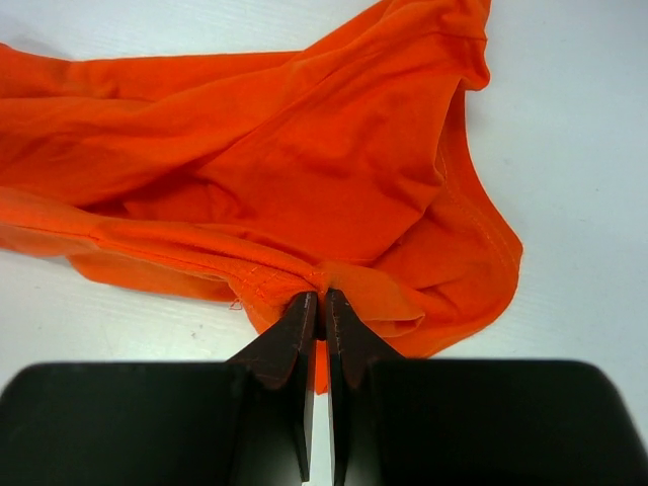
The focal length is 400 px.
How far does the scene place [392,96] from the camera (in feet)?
0.80

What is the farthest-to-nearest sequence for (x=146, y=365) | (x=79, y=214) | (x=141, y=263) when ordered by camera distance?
(x=141, y=263), (x=79, y=214), (x=146, y=365)

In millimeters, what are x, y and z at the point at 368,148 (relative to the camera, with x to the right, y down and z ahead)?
(30, -59, 251)

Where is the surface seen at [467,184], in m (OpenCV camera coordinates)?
(0.099, -0.038, 0.267)

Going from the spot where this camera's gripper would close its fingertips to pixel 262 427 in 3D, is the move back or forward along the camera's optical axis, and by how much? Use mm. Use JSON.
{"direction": "back", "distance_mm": 102}

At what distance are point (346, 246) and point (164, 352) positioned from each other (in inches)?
5.52

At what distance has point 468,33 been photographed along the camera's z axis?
230 millimetres

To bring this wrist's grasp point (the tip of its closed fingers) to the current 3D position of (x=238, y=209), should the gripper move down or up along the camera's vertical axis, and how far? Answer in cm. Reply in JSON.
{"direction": "up", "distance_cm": 4.2}

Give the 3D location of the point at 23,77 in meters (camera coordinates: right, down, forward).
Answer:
(-0.187, -0.103, 0.248)

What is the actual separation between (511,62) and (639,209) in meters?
0.14

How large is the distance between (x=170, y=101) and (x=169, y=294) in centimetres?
12.2

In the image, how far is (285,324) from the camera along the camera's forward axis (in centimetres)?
10.3

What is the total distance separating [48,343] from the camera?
0.26 m

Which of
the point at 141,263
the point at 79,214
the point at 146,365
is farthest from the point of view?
the point at 141,263

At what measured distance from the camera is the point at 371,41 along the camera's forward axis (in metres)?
0.23

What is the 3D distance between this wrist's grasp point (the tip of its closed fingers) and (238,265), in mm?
57

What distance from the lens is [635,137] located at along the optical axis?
0.917ft

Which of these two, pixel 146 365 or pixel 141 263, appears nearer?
pixel 146 365

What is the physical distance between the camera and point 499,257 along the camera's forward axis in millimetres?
254

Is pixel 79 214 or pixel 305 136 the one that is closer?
pixel 79 214

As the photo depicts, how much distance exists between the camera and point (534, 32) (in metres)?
0.28

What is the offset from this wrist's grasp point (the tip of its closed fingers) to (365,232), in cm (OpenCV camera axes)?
(2.9, -2.7, 10.8)

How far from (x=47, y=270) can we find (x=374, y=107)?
0.24 meters

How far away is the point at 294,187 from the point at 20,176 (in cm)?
17.4

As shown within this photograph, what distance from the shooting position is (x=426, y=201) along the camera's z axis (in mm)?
248

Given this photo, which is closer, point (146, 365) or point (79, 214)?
point (146, 365)

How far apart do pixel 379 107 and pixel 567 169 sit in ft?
0.47
